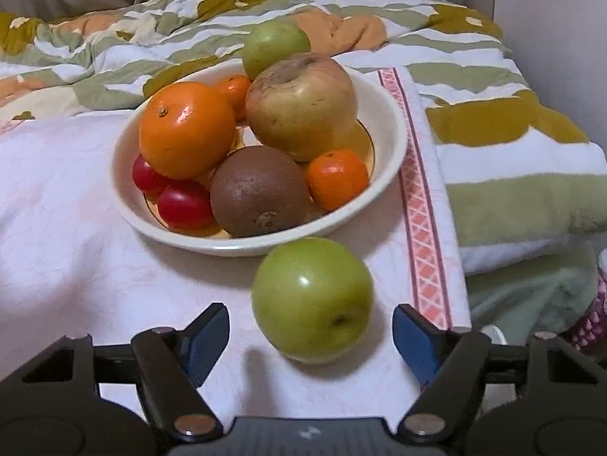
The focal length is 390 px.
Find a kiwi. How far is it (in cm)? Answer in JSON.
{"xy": [257, 188], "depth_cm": 19.8}
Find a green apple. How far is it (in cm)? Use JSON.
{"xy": [313, 287], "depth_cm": 12.4}
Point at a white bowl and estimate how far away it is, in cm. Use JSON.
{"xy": [380, 114], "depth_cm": 26.6}
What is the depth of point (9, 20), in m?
0.859
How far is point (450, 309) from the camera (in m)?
0.181
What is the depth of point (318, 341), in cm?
12.2
